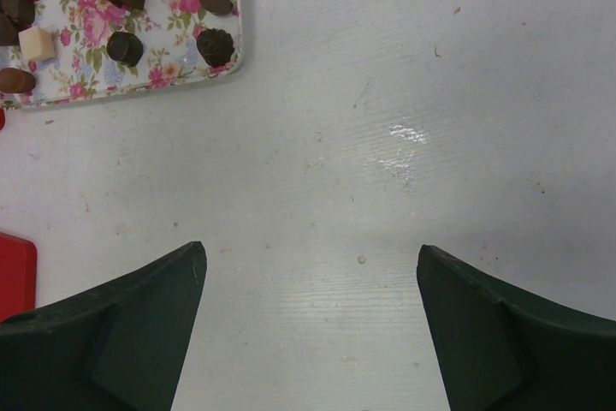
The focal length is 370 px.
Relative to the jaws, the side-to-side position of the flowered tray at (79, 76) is 23cm left.
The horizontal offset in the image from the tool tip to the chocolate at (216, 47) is 8cm left.
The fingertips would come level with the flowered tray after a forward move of 24cm.
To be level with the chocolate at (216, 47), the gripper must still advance 20cm.
